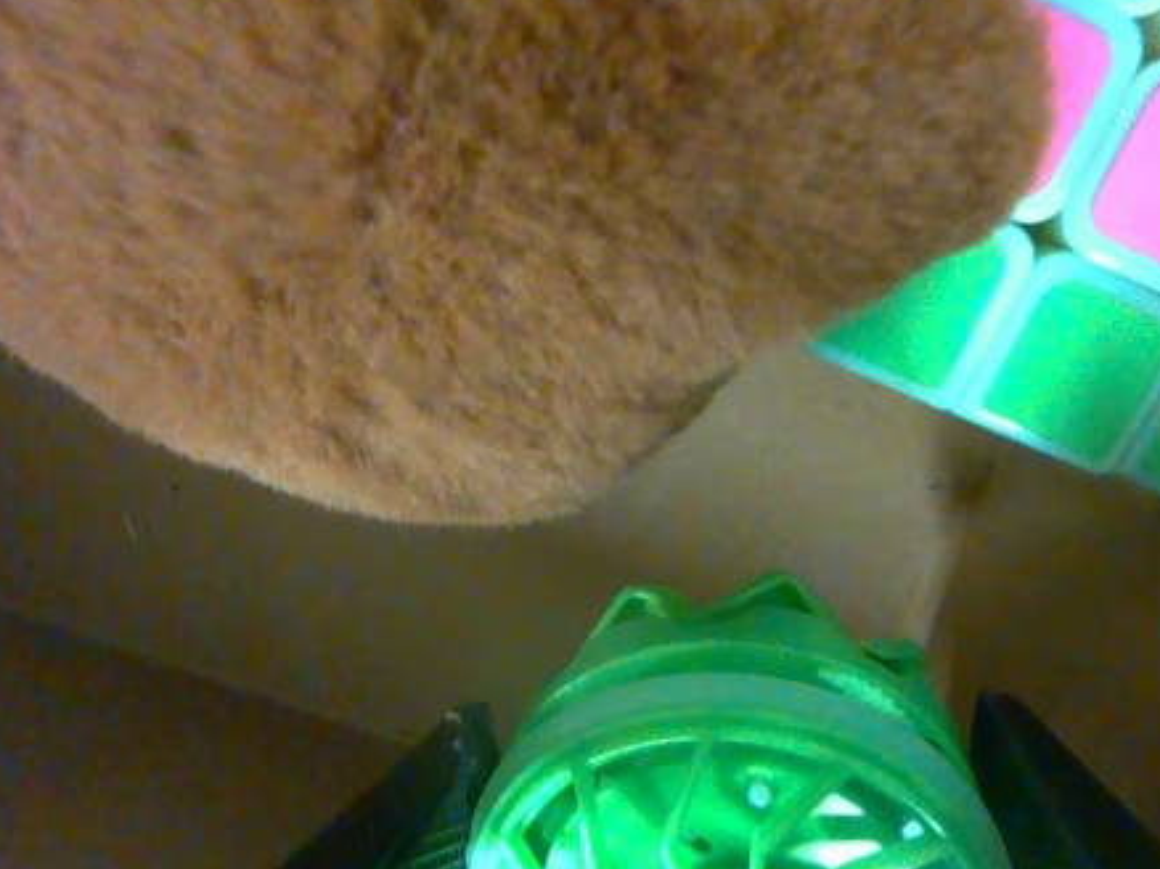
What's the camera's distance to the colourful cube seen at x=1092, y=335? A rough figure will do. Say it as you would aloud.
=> three inches
